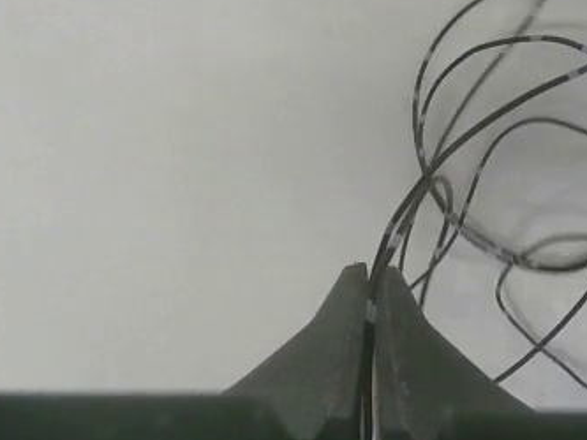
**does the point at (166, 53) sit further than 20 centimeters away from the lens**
yes

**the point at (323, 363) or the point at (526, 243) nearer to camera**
the point at (323, 363)

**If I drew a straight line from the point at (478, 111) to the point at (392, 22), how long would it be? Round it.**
roughly 4 centimeters

